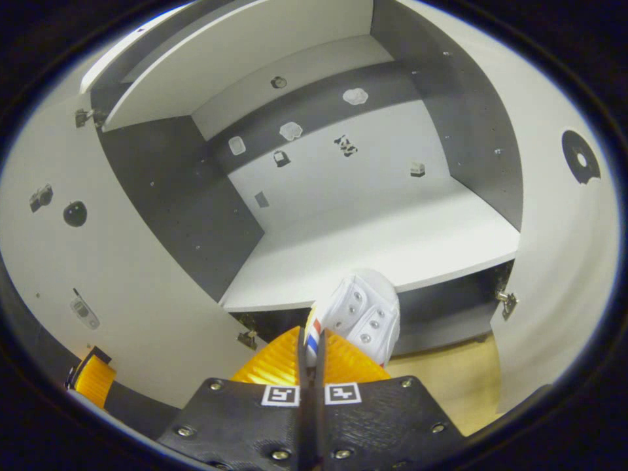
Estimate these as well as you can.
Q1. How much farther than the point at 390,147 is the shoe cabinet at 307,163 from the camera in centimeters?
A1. 6.1 centimeters.

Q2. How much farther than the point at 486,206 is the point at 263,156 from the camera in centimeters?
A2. 21.0 centimeters.

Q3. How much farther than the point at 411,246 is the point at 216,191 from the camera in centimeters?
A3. 18.3 centimeters.

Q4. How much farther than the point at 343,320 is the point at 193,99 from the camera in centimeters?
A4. 18.9 centimeters.

